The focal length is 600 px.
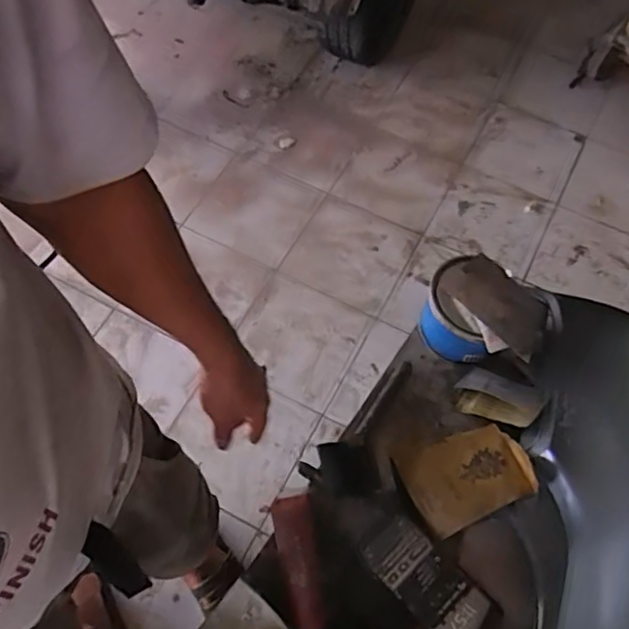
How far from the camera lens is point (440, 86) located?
191.7cm

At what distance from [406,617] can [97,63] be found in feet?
2.140

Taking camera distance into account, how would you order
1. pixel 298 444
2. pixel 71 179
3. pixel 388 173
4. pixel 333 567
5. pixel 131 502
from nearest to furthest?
pixel 71 179 < pixel 131 502 < pixel 333 567 < pixel 298 444 < pixel 388 173

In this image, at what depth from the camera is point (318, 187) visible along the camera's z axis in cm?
173.9

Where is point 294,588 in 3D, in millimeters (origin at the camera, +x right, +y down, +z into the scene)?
(-24, 319, 686)

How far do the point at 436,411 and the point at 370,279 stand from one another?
2.771ft

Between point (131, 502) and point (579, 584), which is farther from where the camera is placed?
point (579, 584)

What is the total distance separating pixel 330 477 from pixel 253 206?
1065 millimetres

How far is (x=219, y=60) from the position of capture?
2.014 m

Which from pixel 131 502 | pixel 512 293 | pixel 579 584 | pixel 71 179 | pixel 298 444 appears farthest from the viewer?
pixel 298 444

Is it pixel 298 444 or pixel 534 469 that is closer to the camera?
pixel 534 469

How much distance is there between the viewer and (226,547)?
4.197 feet

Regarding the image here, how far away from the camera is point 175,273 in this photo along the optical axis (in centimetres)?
51.9

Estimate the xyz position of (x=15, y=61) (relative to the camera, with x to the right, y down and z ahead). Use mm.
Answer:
(-112, -94, 230)

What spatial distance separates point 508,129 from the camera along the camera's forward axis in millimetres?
1855

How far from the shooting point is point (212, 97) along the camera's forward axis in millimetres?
1894

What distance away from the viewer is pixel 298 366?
1479mm

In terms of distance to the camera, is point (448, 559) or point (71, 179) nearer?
point (71, 179)

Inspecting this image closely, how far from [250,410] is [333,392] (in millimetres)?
814

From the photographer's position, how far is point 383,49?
72.08 inches

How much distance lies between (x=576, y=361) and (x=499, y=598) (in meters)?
0.318

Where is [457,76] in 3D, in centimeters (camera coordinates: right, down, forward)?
(45.3, -75.1, 192.0)

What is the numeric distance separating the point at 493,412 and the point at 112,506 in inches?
19.33
